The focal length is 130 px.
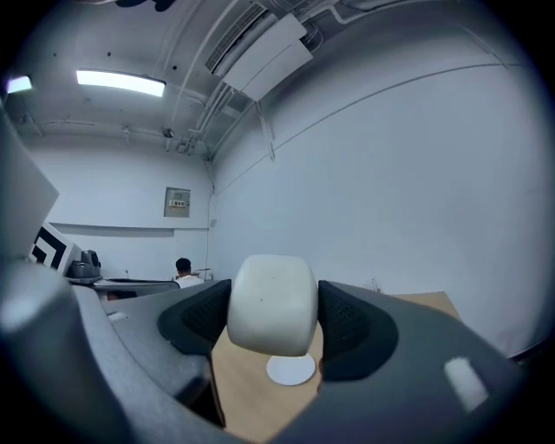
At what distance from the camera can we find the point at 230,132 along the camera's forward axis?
69.93 inches

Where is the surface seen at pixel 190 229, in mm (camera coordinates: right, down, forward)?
(-1461, 159, 1979)

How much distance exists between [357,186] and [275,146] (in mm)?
899

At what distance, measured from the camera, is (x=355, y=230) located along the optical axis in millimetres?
734

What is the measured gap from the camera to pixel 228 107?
1.41 meters

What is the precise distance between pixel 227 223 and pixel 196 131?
1499 millimetres

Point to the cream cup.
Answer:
[270, 303]

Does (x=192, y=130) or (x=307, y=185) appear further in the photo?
(x=192, y=130)

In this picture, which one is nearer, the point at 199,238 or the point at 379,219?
the point at 379,219

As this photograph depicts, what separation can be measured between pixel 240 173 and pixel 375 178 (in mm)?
1514

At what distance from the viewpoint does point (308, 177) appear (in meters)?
0.98

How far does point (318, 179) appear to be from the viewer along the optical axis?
3.005ft

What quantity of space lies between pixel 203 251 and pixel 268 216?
156.2 cm

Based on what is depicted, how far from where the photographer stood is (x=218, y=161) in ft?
7.26

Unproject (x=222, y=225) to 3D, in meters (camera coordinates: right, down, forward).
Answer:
(-0.850, 0.080, 1.957)

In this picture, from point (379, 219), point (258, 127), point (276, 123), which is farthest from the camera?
point (258, 127)

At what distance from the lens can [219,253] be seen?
79.19 inches

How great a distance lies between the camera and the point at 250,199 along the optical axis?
1.48 m
